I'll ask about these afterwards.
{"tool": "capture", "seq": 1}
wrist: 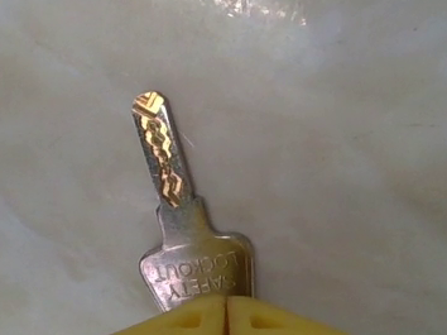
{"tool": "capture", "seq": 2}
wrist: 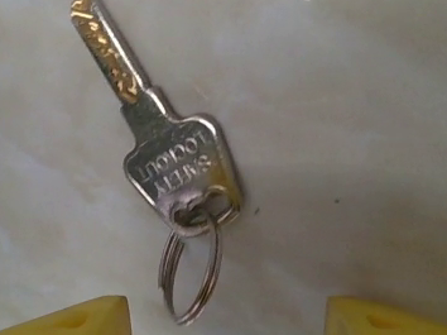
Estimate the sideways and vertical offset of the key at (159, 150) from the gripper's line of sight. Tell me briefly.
Translate 1.4 cm to the left and 2.5 cm up.
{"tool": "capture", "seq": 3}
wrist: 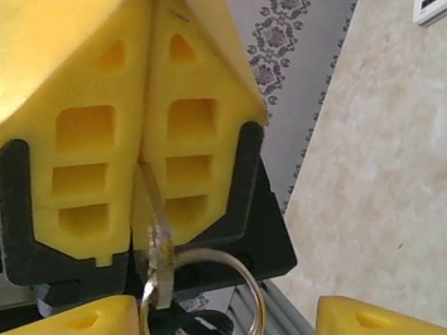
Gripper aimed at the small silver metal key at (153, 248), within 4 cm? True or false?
true
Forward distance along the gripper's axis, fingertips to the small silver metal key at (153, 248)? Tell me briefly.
Something like 0.9 cm.
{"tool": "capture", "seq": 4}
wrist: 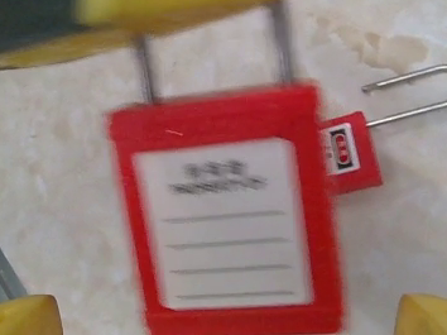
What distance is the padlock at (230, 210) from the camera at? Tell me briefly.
That's 8.3 cm.
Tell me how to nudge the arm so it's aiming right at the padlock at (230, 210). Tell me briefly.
Just 0.0 cm to the right and 2.5 cm up.
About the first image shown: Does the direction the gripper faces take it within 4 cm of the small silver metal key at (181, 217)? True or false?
true
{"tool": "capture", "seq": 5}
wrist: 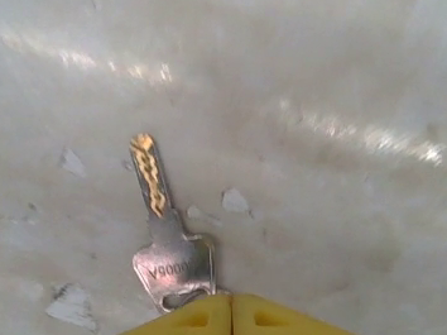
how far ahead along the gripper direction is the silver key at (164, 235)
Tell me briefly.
4.7 cm or so.
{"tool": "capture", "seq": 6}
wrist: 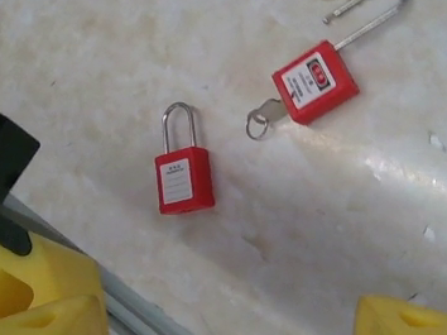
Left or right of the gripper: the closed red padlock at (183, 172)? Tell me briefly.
Looks like left.
